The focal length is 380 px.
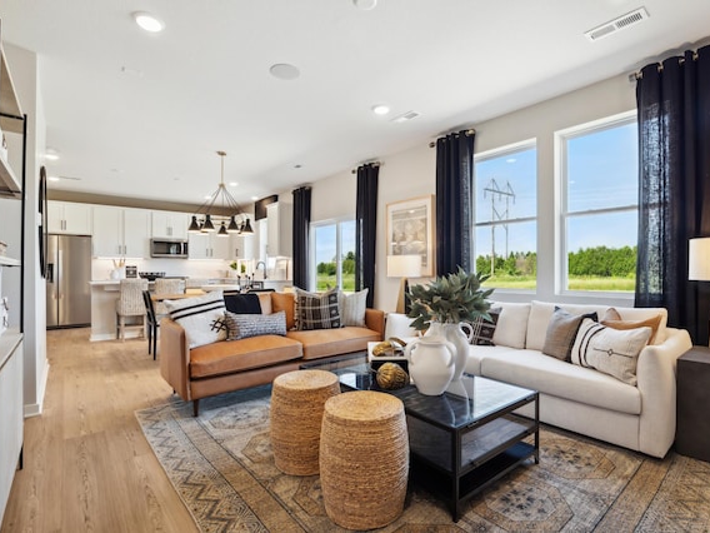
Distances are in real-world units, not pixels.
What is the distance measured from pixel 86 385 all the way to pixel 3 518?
2.32 meters

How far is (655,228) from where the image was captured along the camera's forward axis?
9.19 ft

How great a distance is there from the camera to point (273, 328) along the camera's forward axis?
371 cm

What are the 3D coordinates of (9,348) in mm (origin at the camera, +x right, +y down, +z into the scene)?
(-1594, 378, 1809)

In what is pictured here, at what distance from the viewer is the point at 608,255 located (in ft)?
10.7

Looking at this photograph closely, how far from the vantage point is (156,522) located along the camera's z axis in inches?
69.4

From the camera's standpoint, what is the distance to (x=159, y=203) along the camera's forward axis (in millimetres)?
8686

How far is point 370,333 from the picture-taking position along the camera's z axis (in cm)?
407

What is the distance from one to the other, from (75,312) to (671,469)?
894 centimetres

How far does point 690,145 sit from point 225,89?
3.66 metres

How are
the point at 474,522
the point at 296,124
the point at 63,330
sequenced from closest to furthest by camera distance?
the point at 474,522, the point at 296,124, the point at 63,330

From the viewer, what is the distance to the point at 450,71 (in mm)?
3040

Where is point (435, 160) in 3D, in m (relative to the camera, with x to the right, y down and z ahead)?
(0.98, -1.28, 4.57)

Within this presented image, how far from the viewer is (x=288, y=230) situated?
743 cm

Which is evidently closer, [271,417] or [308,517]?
[308,517]

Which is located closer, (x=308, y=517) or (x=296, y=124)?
(x=308, y=517)

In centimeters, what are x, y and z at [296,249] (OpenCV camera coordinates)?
(-105, -31, 695)

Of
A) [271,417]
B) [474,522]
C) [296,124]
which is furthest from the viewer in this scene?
[296,124]

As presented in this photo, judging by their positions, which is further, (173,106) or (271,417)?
(173,106)

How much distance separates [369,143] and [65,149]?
4.00m

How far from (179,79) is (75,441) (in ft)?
9.22

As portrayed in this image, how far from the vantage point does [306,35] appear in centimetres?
259

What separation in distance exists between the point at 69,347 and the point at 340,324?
14.3 ft
